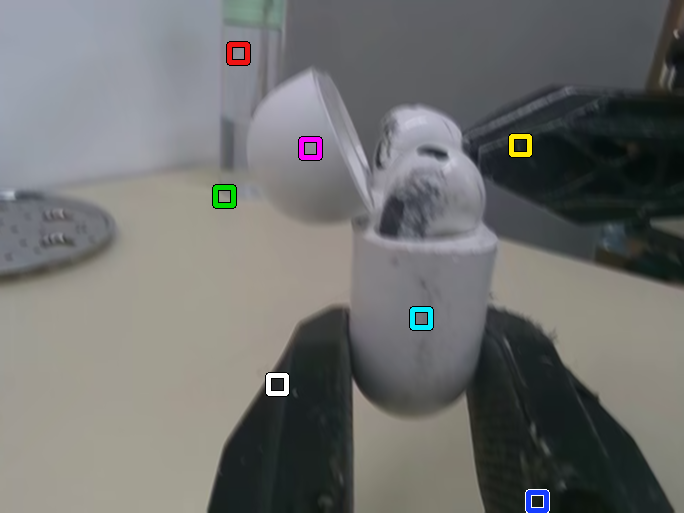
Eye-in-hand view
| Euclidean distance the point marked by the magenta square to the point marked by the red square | 66 cm |
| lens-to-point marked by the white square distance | 7 cm |
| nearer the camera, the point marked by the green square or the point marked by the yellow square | The point marked by the yellow square |
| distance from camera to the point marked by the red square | 68 cm |
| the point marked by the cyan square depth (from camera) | 7 cm |
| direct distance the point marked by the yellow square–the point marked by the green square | 60 cm |
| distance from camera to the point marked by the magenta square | 8 cm |
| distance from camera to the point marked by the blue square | 6 cm |
